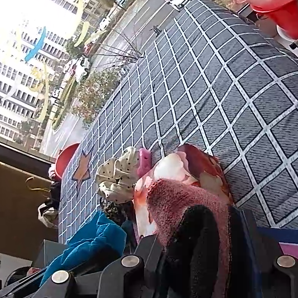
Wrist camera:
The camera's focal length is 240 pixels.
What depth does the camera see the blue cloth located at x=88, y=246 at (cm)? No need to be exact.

around 18 cm

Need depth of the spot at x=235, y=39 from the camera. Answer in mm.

around 298 mm

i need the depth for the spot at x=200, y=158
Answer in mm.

around 229 mm

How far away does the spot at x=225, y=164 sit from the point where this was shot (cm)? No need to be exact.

around 25 cm

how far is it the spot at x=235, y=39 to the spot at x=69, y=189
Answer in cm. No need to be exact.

around 64 cm

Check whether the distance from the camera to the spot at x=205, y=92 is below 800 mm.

yes

